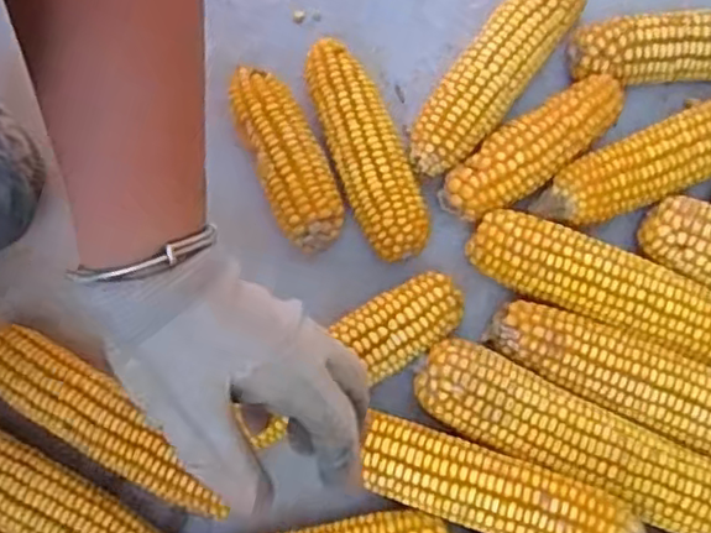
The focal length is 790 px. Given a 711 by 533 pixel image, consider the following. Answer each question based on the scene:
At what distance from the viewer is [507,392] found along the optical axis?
17.16 inches

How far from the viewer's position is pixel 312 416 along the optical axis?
13.33 inches

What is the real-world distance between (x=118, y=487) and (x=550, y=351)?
0.267 m

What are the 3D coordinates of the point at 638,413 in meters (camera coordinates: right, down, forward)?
(0.160, 0.083, 0.445)

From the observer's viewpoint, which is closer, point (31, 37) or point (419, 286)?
point (31, 37)

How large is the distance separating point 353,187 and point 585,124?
0.147 m

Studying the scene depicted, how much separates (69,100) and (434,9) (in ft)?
1.021

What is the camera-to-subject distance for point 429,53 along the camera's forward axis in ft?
1.772

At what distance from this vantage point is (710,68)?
505 millimetres

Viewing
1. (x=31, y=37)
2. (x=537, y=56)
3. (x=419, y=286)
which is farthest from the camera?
(x=537, y=56)

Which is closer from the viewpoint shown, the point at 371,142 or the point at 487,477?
the point at 487,477

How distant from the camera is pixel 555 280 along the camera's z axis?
1.511ft

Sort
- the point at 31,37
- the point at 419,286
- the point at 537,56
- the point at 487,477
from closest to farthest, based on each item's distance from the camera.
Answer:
1. the point at 31,37
2. the point at 487,477
3. the point at 419,286
4. the point at 537,56

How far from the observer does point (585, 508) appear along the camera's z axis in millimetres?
405

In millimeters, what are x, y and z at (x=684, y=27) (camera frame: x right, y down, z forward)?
(203, -147, 495)

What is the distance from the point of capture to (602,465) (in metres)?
0.428

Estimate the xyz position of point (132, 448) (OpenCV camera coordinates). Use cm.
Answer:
(-12.6, 10.3, 44.2)

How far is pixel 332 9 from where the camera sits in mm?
554

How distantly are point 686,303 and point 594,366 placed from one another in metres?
0.065

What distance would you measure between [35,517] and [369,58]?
35.2cm

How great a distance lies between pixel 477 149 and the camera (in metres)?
0.486

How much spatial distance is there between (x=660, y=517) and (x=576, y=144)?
22.2cm

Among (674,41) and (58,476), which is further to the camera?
(674,41)
